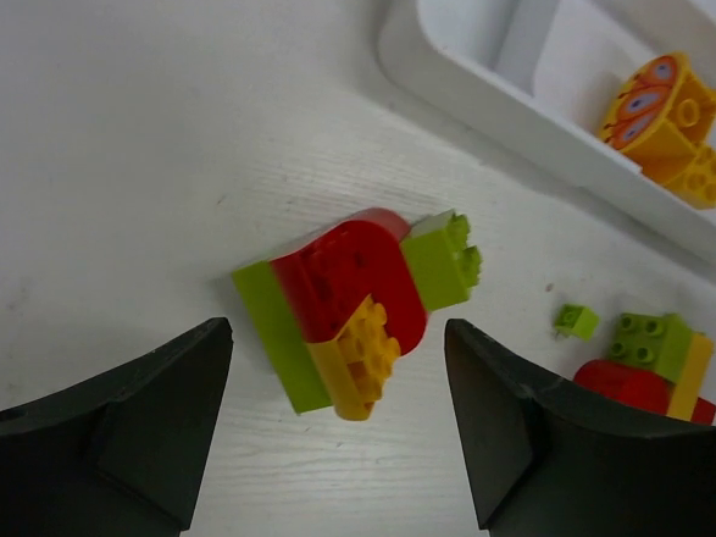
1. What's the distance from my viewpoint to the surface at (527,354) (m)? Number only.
0.260
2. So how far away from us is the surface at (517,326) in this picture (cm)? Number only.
25.7
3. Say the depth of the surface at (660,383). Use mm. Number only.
252
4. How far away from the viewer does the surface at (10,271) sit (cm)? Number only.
17.8
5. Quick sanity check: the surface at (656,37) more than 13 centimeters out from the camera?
yes
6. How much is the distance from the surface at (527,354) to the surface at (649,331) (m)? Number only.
0.070
